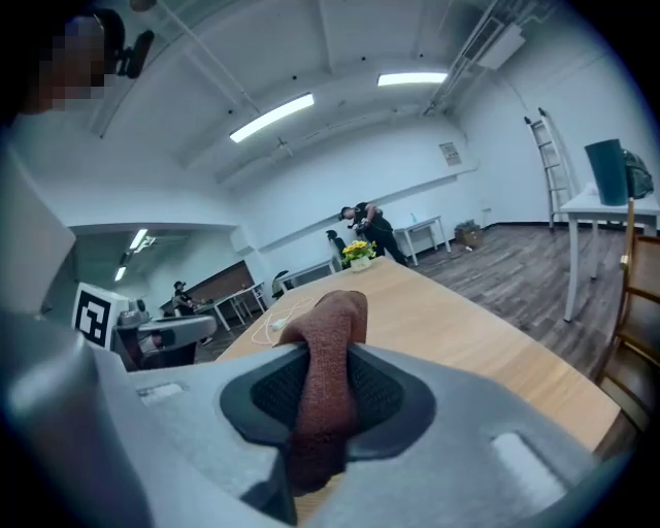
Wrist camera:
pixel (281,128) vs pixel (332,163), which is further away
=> Pixel (332,163).
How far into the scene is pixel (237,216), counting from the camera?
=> About 3.04 m.
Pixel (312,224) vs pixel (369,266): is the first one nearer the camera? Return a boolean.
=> False
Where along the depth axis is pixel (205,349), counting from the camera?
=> About 2.44 m.
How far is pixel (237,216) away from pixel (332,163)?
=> About 2.31 m.
